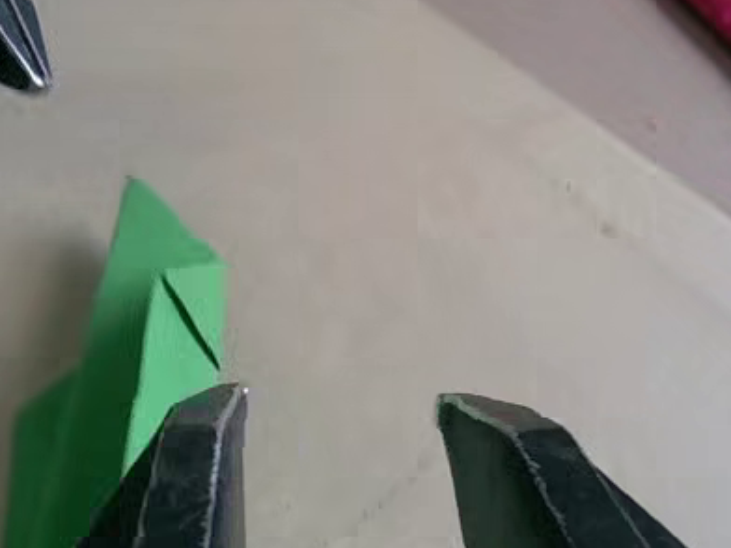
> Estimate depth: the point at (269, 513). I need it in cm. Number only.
17.8
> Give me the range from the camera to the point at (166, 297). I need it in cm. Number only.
17.0
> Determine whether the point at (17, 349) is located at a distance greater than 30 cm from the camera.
No.
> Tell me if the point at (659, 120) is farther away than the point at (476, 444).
Yes.
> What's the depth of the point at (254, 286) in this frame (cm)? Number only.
23.2
